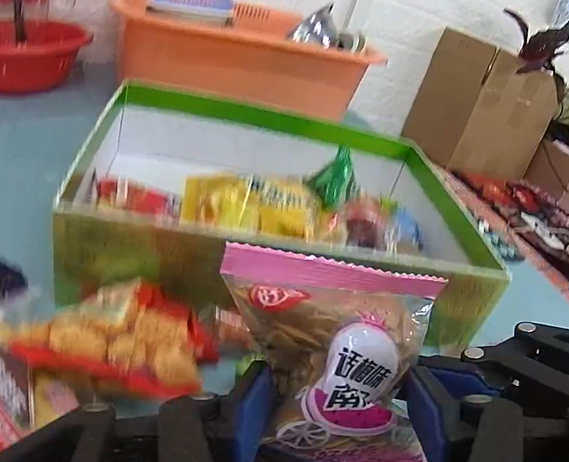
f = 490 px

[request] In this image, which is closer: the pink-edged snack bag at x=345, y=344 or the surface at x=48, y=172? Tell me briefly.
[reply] The pink-edged snack bag at x=345, y=344 is the nearer one.
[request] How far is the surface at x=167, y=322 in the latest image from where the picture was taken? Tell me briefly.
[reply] It's 20.1 centimeters away.
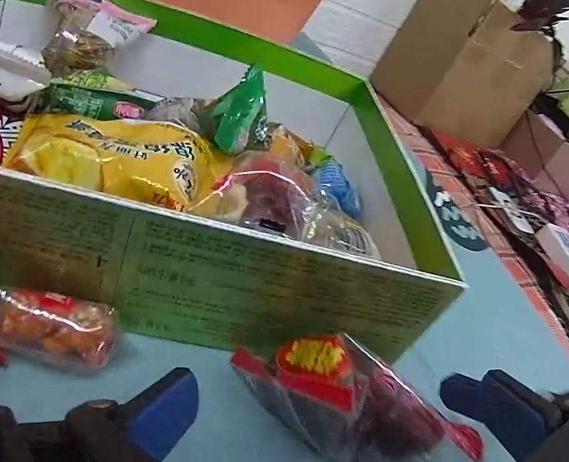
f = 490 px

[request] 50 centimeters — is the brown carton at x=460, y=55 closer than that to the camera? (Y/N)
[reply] N.
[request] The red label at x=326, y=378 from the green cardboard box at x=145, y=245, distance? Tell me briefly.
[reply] approx 7.6 centimeters
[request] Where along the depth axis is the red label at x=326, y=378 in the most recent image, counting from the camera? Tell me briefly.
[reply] 16.2 centimeters, roughly.
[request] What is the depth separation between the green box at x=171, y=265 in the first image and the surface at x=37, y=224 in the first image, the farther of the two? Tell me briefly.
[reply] 6.4 centimeters more distance.
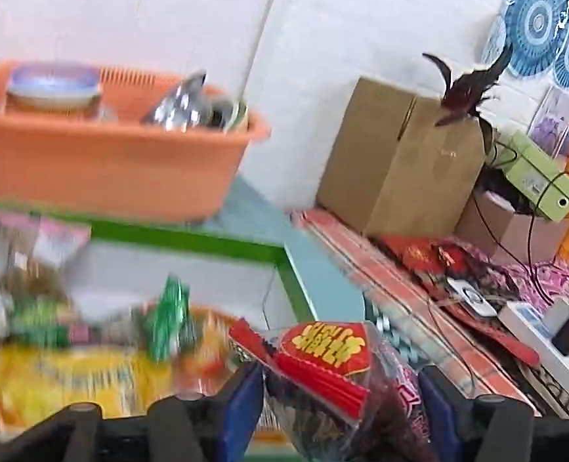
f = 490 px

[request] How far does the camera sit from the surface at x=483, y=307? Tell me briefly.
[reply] About 72.9 centimeters from the camera.
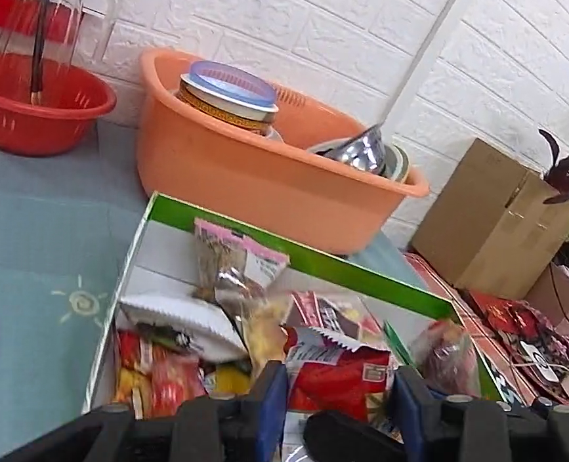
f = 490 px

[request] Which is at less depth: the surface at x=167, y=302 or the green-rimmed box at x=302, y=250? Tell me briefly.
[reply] I'd say the surface at x=167, y=302.
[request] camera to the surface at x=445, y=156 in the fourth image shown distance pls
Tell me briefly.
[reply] Around 84.3 centimeters.
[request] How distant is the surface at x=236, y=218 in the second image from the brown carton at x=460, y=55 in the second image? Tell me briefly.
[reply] My estimate is 63.4 centimeters.
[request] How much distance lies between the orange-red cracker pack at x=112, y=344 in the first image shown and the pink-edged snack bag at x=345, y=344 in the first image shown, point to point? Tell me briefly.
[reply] Close to 10.7 centimeters.
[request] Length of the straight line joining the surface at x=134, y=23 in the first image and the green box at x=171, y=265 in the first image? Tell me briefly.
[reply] About 31.1 centimeters.
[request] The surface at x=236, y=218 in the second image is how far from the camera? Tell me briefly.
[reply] Estimated at 17.4 centimeters.
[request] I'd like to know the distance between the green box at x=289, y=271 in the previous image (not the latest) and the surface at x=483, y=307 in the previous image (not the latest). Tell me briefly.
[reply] Straight line: 47.9 centimeters.
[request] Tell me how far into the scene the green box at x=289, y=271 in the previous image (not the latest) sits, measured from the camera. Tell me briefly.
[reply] Close to 37.8 centimeters.
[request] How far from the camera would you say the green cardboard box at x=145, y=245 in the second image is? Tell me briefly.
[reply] 15.9 centimeters.
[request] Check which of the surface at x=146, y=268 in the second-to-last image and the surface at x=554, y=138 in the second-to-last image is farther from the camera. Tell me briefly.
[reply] The surface at x=554, y=138 in the second-to-last image, it's more distant.
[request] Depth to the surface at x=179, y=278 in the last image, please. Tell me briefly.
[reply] About 38.3 centimeters from the camera.
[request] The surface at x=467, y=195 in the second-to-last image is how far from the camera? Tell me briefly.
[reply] 88.9 centimeters or so.
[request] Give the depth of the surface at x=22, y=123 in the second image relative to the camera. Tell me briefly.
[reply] 20.9 centimeters.
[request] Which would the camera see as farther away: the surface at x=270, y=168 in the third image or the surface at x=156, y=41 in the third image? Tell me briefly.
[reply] The surface at x=270, y=168 in the third image lies farther out.
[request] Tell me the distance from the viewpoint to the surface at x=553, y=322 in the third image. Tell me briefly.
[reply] It's roughly 64.1 centimeters from the lens.
